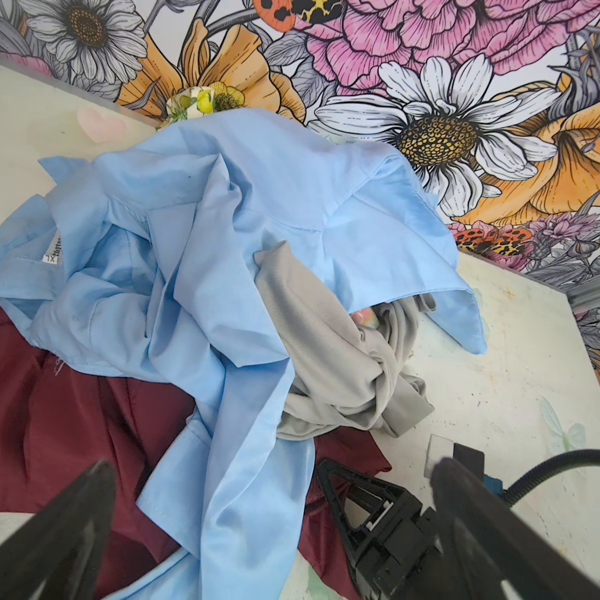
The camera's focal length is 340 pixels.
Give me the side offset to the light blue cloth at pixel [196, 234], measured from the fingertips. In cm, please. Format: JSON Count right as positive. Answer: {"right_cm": -5.5}
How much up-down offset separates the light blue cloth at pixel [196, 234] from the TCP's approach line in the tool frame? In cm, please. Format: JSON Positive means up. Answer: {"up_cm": 1.2}
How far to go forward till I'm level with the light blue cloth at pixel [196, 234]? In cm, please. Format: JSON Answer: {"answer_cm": 17.5}
